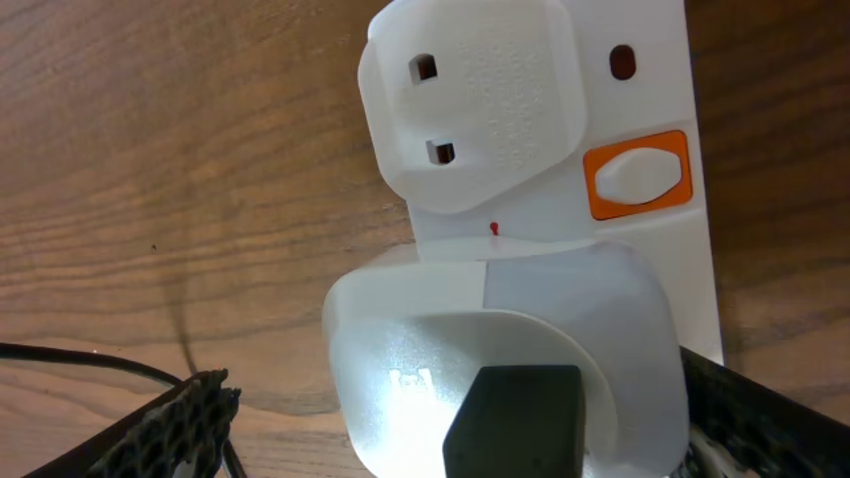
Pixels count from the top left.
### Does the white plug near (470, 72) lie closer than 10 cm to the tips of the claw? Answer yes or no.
Yes.

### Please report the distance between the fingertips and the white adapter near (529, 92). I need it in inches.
3 in.

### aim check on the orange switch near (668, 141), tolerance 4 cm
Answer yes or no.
No.

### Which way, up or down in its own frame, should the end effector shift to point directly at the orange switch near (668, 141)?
Up.

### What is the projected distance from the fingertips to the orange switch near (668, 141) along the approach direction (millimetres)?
17 mm.

